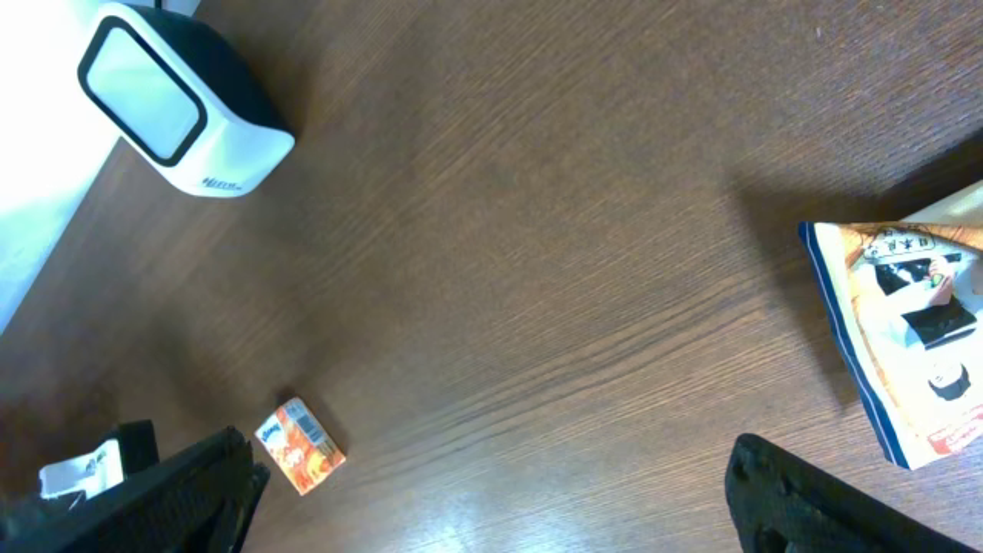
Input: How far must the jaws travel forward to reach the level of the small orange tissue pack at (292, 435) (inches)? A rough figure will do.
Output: 11 in from the fingertips.
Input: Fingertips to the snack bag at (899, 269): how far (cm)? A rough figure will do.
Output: Around 22 cm, I'd say.
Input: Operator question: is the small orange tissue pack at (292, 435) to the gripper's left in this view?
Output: Yes.
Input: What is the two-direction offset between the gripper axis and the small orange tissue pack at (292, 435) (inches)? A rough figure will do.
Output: Shift 7 in to the left and 10 in down.
